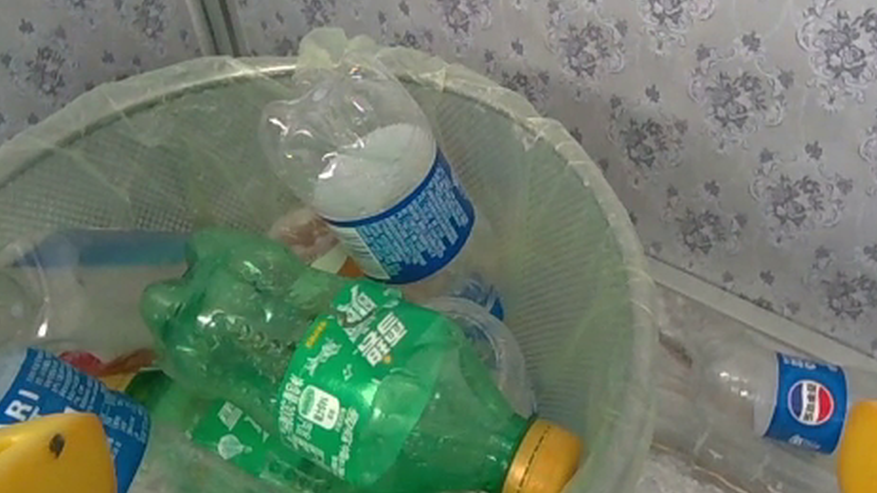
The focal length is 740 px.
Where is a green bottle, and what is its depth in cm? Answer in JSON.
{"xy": [358, 376], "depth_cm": 22.9}
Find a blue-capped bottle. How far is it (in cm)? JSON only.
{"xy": [355, 148], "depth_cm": 28.6}
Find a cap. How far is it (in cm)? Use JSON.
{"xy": [538, 474], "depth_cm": 22.1}
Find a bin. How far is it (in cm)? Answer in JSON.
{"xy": [152, 152], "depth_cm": 32.8}
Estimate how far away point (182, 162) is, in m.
0.339
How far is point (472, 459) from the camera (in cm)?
22.9
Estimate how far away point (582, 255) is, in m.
0.285
